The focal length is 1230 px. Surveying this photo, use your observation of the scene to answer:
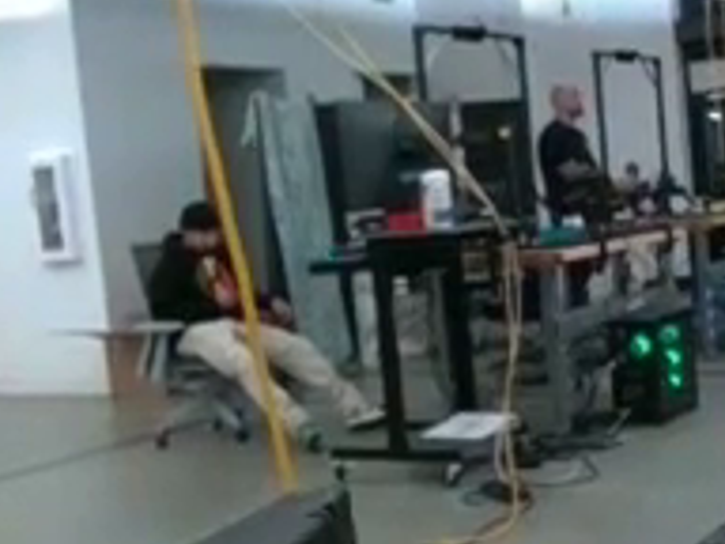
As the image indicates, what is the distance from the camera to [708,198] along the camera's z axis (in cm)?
510.4

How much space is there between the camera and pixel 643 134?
5.42 meters

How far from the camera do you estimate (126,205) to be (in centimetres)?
646.4

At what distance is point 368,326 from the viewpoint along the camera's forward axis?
5242 mm

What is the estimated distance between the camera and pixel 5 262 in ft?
21.65

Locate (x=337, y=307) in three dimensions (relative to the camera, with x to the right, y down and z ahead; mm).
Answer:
(-74, 150, 5192)

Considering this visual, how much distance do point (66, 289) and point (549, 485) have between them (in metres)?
3.20

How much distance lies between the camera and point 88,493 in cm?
474.4

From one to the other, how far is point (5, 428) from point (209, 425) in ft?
3.30

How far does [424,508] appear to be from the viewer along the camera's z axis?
13.525 feet

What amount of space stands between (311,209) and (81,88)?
5.762ft

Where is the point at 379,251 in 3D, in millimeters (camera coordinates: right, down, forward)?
(84, -74, 4601)

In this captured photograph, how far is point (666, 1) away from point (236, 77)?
2.00m

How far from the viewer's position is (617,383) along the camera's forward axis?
479.4 centimetres

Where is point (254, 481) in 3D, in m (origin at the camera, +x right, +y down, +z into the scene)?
(-0.365, 0.769, 4.659)

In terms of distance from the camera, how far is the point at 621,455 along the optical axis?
4.40m

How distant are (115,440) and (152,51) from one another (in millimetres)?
2063

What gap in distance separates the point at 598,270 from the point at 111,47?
280.9 cm
